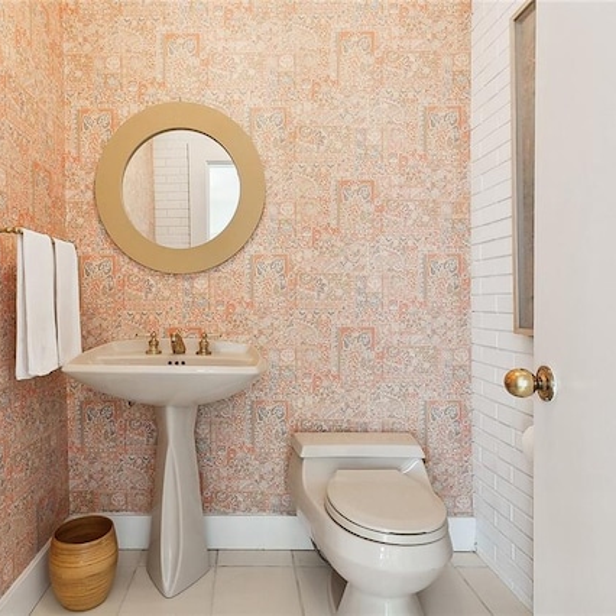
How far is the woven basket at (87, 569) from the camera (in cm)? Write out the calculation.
Edge pixels: (81, 515), (81, 612)
Real span ≈ 31.5 cm
Apparent span = 612 - 515 = 97 px
Focal length ≈ 480 px
Depth = focal length * real span / apparent span = 480 * 31.5 / 97 = 155.9 cm
